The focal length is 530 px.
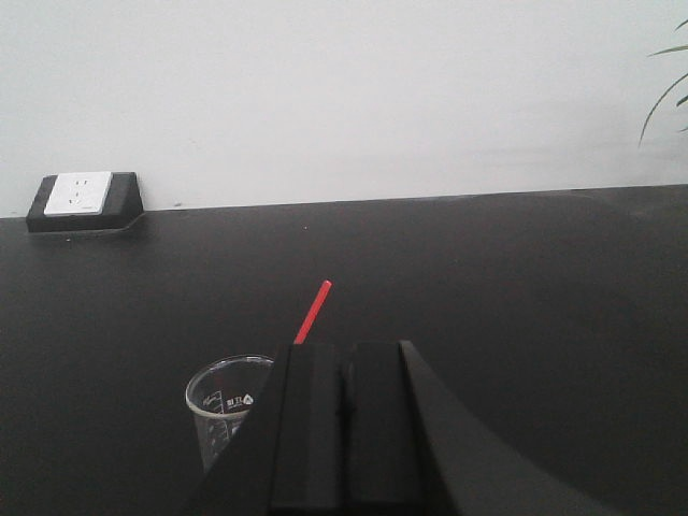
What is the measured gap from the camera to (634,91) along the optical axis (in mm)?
843

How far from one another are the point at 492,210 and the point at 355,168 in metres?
0.229

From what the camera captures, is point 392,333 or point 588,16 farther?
point 588,16

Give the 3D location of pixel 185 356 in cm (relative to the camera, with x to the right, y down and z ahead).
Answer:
(-14.0, 10.4, 47.4)

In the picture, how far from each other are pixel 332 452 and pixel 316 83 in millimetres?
791

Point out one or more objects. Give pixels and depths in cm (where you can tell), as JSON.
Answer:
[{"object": "red stick", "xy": [314, 312]}, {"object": "beaker", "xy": [221, 413]}, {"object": "wall socket", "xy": [84, 199], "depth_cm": 81.1}]

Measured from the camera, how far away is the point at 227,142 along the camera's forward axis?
2.791 ft

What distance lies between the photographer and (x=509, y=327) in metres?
0.500

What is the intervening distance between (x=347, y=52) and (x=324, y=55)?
0.119 ft

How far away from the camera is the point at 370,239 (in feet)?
2.317

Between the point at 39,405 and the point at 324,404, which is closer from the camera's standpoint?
the point at 324,404

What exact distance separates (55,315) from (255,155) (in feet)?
1.331

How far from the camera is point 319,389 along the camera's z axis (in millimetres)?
97

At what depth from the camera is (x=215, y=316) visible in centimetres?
53.7

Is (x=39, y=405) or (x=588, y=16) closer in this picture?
(x=39, y=405)

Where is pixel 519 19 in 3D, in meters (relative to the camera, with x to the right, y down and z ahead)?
(0.264, -0.329, 0.797)

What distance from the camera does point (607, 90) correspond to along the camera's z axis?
0.840 m

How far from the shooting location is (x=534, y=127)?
85.6cm
